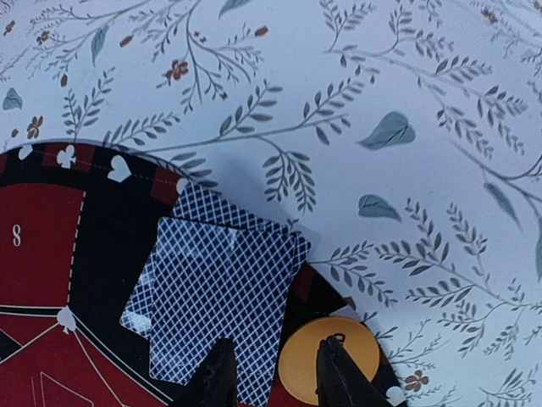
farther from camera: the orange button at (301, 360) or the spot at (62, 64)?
Of the orange button at (301, 360) and the spot at (62, 64), the one sitting further away is the spot at (62, 64).
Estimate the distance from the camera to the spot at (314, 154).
The scene depth at the spot at (314, 154) is 134 mm.
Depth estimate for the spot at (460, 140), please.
The spot at (460, 140) is at a depth of 132 mm.
